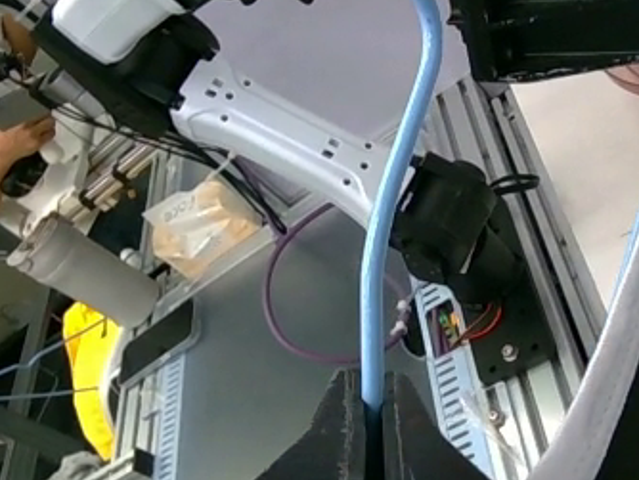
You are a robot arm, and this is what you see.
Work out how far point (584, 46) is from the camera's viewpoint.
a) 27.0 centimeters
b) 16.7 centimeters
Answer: a
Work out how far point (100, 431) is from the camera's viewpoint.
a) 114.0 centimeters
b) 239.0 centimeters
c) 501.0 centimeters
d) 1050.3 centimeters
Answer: a
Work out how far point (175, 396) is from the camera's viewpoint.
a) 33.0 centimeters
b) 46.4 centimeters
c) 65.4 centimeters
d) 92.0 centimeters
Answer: d
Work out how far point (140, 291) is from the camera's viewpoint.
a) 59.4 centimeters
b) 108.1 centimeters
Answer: b
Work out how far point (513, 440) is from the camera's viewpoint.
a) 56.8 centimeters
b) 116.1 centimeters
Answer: a
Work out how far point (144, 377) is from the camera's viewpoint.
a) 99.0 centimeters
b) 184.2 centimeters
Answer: a
